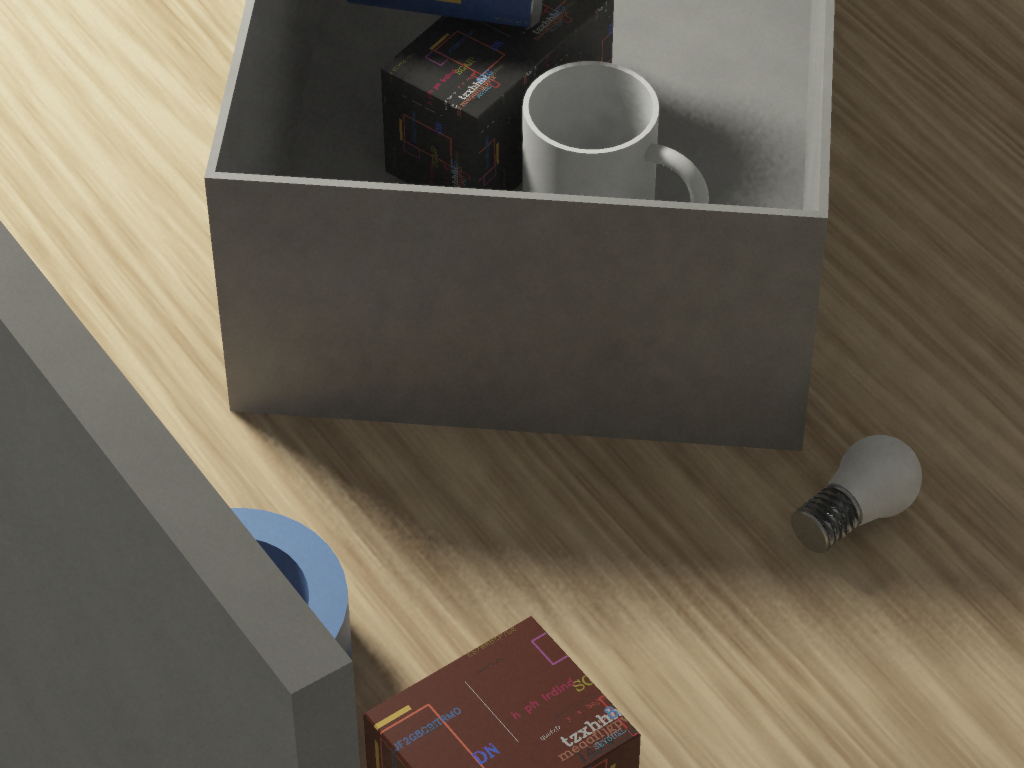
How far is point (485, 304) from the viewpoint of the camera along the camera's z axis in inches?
57.40

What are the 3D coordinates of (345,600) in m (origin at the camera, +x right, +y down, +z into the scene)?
(-0.079, 0.103, 1.392)

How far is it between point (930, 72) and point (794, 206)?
0.144 meters

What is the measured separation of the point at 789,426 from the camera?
4.936ft

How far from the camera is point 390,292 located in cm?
145.8

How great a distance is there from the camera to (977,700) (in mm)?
1411

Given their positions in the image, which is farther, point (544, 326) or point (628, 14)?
point (628, 14)

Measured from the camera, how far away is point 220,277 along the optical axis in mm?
1461

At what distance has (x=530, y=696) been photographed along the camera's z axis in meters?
1.312

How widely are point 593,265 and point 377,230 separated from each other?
0.107 m

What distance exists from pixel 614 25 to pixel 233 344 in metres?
0.368

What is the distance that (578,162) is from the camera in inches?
61.05

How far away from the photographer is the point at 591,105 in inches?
63.54

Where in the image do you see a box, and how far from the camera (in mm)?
(479, 92), 1581 mm

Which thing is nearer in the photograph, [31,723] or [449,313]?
[31,723]

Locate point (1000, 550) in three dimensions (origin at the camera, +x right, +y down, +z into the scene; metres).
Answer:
(0.246, 0.084, 1.473)

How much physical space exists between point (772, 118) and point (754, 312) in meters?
0.267

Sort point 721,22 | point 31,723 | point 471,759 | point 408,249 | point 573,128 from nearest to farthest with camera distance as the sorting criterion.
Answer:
point 31,723
point 471,759
point 408,249
point 573,128
point 721,22
